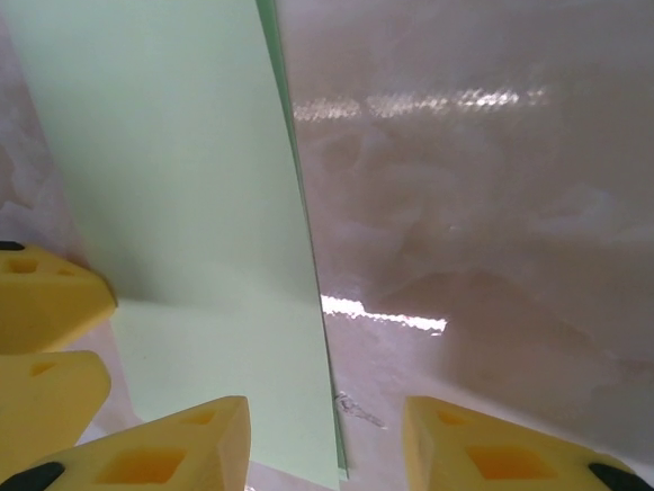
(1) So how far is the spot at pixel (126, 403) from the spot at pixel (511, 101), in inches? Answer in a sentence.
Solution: That's roughly 7.0 inches.
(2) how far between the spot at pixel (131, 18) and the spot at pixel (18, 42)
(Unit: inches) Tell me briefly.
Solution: Estimated: 2.0 inches.
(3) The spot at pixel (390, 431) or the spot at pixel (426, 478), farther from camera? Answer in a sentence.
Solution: I'd go with the spot at pixel (390, 431).
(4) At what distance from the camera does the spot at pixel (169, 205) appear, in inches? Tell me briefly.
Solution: Depth: 4.9 inches.
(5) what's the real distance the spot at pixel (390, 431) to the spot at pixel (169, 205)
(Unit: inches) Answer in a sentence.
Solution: My estimate is 3.4 inches.
